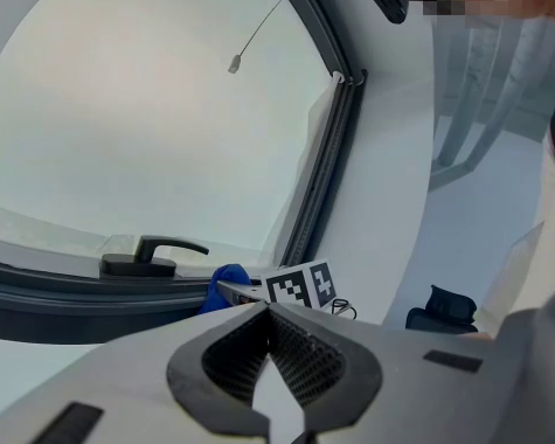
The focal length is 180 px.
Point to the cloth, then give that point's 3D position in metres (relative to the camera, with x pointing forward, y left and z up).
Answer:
(231, 271), at (0.299, 0.080, -0.088)

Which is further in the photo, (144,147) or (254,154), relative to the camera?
(254,154)

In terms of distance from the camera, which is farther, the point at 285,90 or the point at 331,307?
the point at 285,90

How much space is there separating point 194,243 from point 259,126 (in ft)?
0.922

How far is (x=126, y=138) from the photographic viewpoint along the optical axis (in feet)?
0.588

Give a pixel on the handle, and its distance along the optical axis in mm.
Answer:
[146, 259], 224 mm

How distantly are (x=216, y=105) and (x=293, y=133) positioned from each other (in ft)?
0.804

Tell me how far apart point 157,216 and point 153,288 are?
0.113 meters

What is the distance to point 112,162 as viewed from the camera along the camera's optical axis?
0.175 metres

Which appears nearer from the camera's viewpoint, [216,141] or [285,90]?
[216,141]

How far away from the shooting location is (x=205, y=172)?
0.967ft

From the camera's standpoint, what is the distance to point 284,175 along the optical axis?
477 mm

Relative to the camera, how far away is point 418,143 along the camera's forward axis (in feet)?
1.401

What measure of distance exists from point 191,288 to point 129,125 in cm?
27.2

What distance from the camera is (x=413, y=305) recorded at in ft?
2.869

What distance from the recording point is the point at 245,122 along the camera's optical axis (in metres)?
0.325

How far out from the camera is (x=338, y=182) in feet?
1.788

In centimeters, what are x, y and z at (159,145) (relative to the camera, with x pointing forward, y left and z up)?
(21.9, 17.7, 11.5)

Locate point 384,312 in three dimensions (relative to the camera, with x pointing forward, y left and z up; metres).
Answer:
(0.403, -0.284, -0.239)
